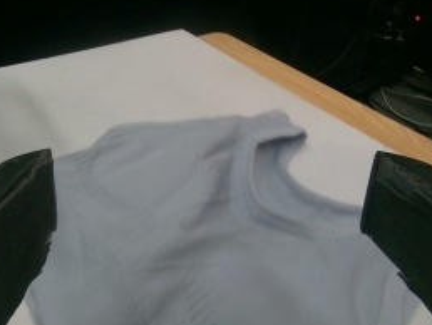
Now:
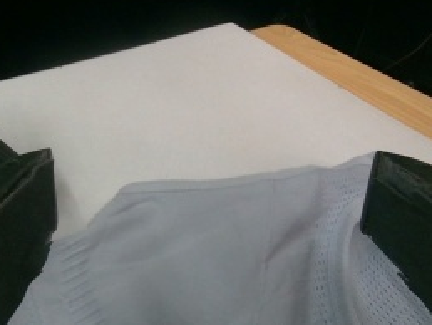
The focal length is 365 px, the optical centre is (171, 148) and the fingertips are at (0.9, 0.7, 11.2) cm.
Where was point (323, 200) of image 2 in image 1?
[239, 132]
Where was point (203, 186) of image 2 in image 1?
[164, 125]
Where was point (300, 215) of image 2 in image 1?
[223, 139]
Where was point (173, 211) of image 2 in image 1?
[145, 139]
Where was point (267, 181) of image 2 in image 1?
[204, 121]
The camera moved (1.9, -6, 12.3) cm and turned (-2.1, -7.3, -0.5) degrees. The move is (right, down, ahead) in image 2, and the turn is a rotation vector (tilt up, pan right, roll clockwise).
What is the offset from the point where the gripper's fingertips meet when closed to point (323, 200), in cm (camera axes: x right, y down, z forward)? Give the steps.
Match in image 1: (239, 132)
Lens distortion: small
With the camera's turn undone = (239, 132) rotated by (2.1, 7.3, 0.5) degrees = (289, 119)
Shift in y = 119 - 200 = -81 px
Pixels from centre = 119 - 148 = -29 px
Depth = (focal length * move down - pixels from centre * move ahead) / shift = (365 * (-6) - (-29) * 12.3) / (-81) = (-2190 - (-356.7)) / (-81) = -1833.3 / (-81) = 22.6 cm
Right of the camera = (x - centre x) * depth / focal length = (323 - 171) * 22.6 / 365 = 9.4 cm
Down from the camera = (y - centre y) * depth / focal length = (200 - 148) * 22.6 / 365 = 3.2 cm
Offset = (right, down, depth) - fingertips = (9.4, 3.2, 22.6) - (0.9, 0.7, 11.2) = (8.5, 2.5, 11.4) cm
Between the fingers? no
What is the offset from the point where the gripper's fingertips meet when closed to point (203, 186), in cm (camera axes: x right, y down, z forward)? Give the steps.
Match in image 1: (164, 125)
Lens distortion: small
With the camera's turn undone = (164, 125) rotated by (2.1, 7.3, 0.5) degrees = (211, 111)
Shift in y = 111 - 186 = -75 px
Pixels from centre = 111 - 148 = -37 px
Depth = (focal length * move down - pixels from centre * move ahead) / shift = (365 * (-6) - (-37) * 12.3) / (-75) = (-2190 - (-455.1)) / (-75) = -1734.9 / (-75) = 23.1 cm
Right of the camera = (x - centre x) * depth / focal length = (203 - 171) * 23.1 / 365 = 2.0 cm
Down from the camera = (y - centre y) * depth / focal length = (186 - 148) * 23.1 / 365 = 2.4 cm
Offset = (right, down, depth) - fingertips = (2.0, 2.4, 23.1) - (0.9, 0.7, 11.2) = (1.1, 1.7, 11.9) cm
Between the fingers? no
